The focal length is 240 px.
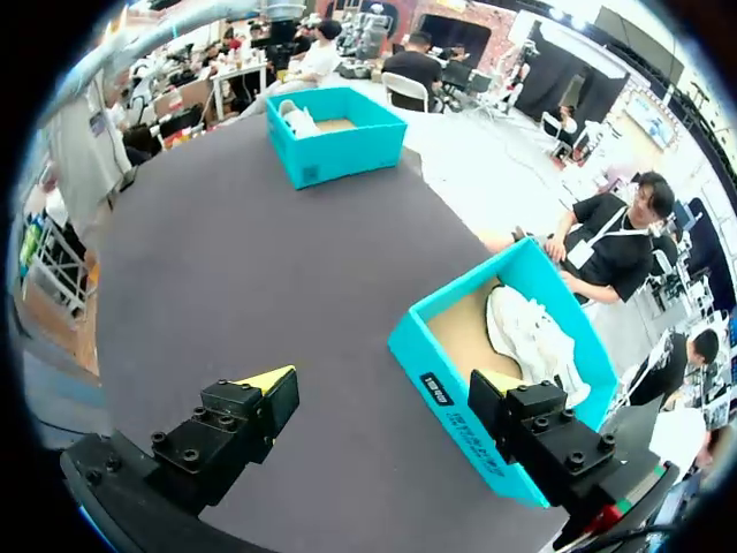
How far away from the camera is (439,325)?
424 millimetres

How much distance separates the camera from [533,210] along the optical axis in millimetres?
2178

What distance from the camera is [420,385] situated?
1.126 feet

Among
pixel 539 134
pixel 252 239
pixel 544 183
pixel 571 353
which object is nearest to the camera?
pixel 571 353

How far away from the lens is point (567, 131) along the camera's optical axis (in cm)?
300.7

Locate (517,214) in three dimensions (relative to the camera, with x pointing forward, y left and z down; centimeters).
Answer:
(204.2, -128.8, -66.8)

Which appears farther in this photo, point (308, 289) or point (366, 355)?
point (308, 289)

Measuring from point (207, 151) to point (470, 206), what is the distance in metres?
1.913

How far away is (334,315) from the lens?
1.319 ft

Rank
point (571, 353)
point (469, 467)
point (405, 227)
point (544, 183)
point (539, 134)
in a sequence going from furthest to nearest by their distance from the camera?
1. point (539, 134)
2. point (544, 183)
3. point (405, 227)
4. point (571, 353)
5. point (469, 467)

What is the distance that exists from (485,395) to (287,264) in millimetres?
416

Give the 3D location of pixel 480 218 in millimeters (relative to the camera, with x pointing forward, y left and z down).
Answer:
(1875, -802, -548)

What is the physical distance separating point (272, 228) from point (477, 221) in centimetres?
174.5

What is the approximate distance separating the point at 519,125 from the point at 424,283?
5.832 m

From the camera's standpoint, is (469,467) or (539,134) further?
(539,134)

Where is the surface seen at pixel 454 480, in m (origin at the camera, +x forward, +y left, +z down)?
(0.293, -0.116, 0.330)

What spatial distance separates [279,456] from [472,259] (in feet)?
1.775

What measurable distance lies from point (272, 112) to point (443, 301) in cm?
65.6

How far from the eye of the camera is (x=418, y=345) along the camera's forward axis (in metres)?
0.295

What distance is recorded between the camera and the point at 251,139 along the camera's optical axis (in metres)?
0.618

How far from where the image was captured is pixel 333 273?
0.439 m

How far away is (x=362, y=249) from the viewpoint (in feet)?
1.567
